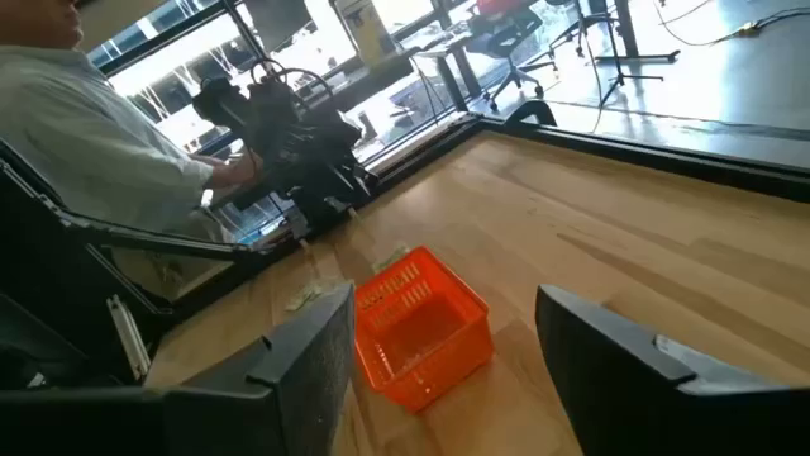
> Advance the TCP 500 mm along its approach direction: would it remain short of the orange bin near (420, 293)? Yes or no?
no
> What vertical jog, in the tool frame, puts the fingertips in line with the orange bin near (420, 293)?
174 mm down
